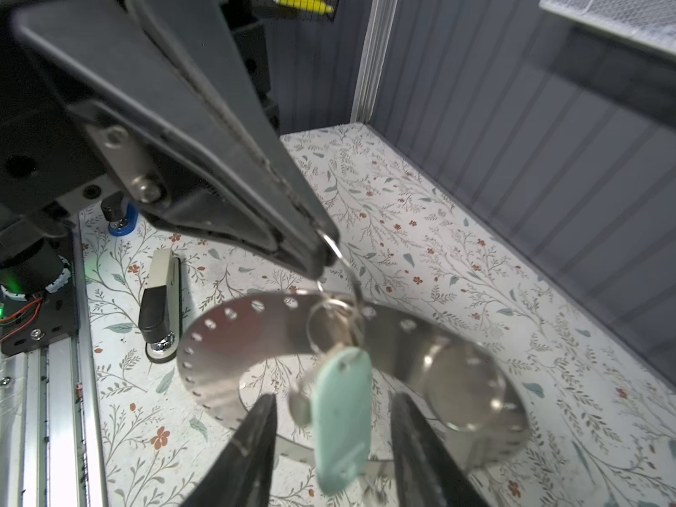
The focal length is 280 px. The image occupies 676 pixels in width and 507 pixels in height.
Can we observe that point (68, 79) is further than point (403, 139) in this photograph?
No

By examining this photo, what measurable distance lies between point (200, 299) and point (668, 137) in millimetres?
700

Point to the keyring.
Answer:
(226, 347)

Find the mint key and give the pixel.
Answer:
[342,417]

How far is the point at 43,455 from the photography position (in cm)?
29.1

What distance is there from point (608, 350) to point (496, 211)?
304mm

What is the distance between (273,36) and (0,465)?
2.491 feet

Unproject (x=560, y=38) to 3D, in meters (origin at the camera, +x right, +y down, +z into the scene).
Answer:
(0.362, -0.328, 0.459)

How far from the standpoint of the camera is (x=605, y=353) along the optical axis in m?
0.474

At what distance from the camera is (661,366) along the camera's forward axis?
48.4cm

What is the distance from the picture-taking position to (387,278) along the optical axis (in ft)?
1.647

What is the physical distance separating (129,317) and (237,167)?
0.428 m

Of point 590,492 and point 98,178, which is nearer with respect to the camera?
point 98,178

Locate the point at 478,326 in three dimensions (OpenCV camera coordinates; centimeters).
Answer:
(22.7, 11.1, 46.8)

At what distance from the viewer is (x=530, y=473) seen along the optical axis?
350 millimetres

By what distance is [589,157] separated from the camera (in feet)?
1.566

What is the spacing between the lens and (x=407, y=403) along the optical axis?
8.9 centimetres

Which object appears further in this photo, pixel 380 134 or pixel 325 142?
pixel 380 134

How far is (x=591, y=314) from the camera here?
54.0 cm
